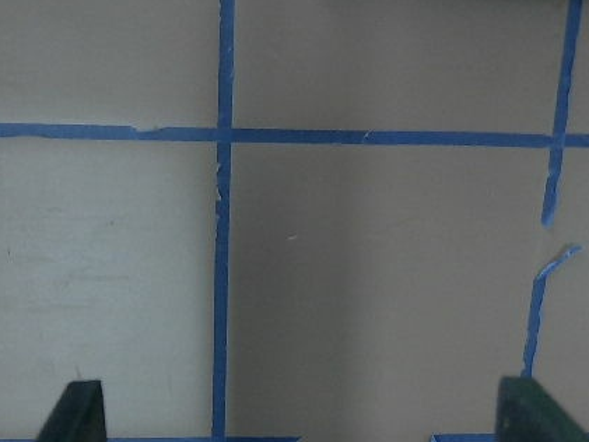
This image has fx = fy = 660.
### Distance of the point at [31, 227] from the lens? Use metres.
0.440m

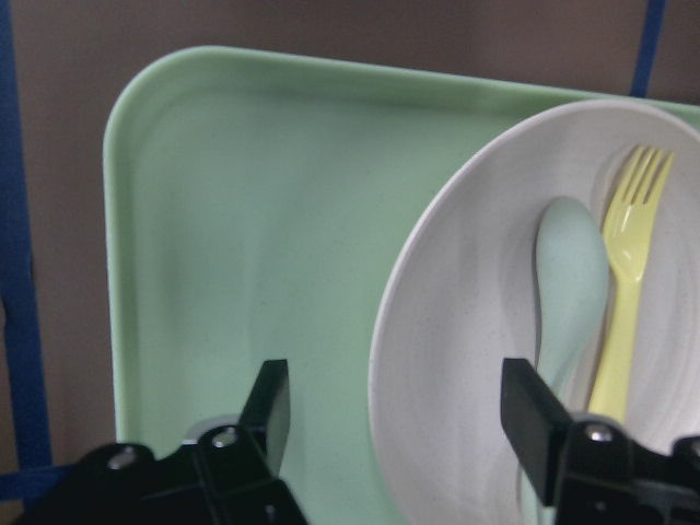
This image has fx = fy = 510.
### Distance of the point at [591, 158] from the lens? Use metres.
0.219m

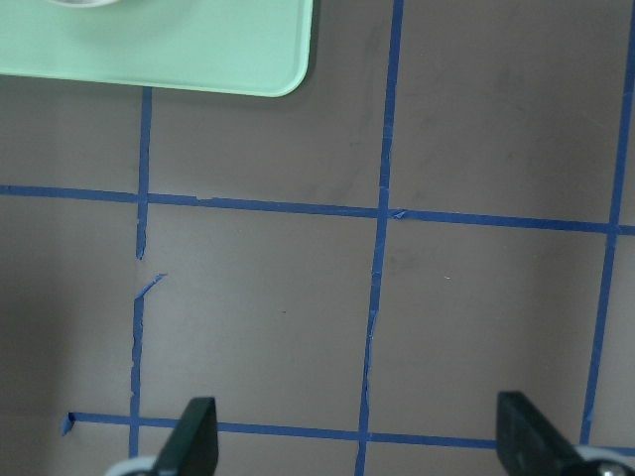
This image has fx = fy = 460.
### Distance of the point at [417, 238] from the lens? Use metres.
0.473m

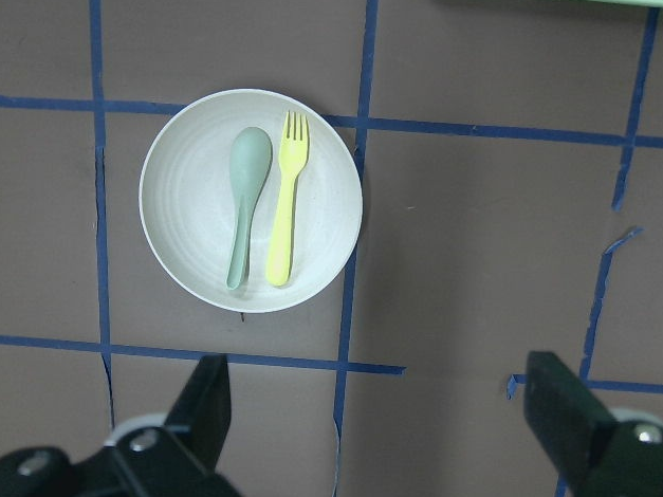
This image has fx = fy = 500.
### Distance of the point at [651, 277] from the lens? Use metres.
0.457m

